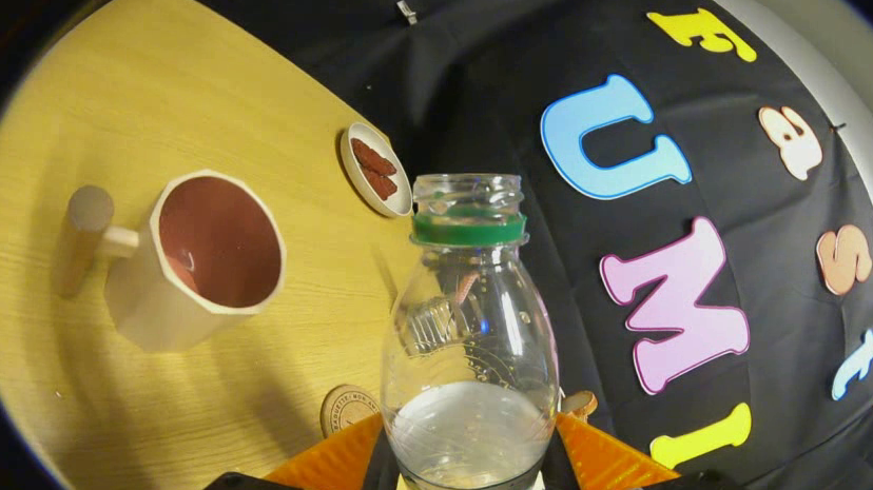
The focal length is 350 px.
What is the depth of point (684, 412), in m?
0.612
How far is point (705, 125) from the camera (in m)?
0.620
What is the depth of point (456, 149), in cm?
75.4
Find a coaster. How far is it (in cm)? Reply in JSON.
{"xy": [347, 408], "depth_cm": 31.9}
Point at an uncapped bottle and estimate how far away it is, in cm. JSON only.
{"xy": [469, 353], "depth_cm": 9.0}
